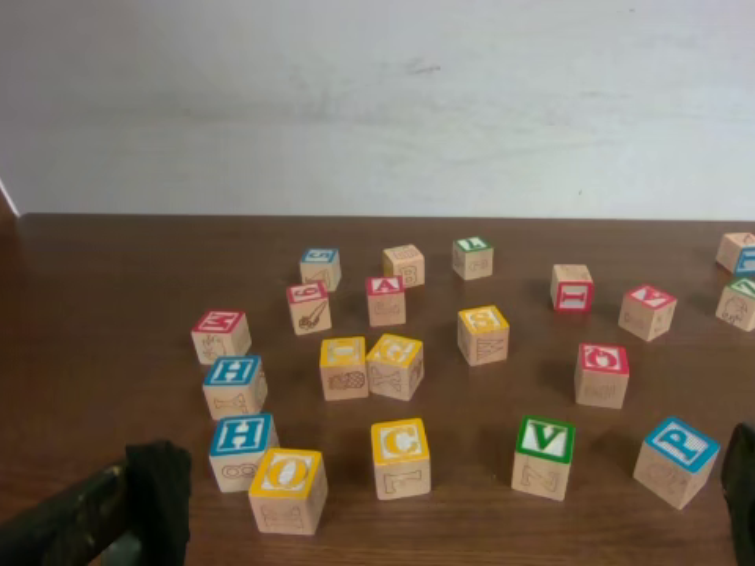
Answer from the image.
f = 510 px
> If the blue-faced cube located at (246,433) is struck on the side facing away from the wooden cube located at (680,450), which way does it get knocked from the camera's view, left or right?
right
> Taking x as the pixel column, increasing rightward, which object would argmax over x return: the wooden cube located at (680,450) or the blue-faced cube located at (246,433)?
the wooden cube
